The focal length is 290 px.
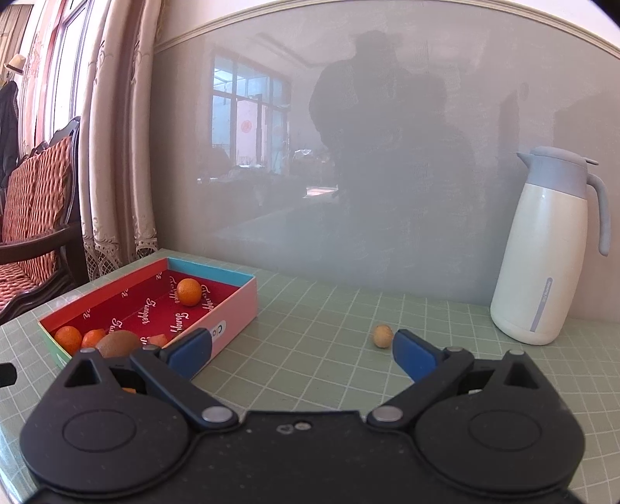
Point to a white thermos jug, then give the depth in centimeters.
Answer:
(543, 256), 27.0 centimeters

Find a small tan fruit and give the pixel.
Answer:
(383, 335)

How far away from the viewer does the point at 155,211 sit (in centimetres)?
67.9

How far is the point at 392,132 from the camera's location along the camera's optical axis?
415 mm

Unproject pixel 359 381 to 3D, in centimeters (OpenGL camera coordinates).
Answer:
(5.6, -11.8, -27.1)

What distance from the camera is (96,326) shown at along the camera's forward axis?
294mm

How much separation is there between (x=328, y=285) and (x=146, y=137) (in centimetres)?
52.7

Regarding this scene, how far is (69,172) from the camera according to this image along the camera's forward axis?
23.46 inches

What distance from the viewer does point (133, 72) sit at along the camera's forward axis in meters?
0.475

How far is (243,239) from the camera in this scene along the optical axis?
59.2cm

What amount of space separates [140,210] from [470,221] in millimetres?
685

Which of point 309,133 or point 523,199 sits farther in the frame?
point 309,133

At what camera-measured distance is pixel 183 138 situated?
1.905ft

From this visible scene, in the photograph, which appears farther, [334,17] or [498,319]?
[334,17]

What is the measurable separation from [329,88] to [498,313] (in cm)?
45.0

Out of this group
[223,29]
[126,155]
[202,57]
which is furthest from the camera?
[126,155]

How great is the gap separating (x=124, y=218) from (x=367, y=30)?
2.172 ft

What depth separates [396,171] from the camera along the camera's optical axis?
43.3 centimetres

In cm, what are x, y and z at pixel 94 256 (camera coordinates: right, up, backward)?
(-52.7, 2.0, -58.7)

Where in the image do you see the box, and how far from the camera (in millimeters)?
(233,310), 315 millimeters
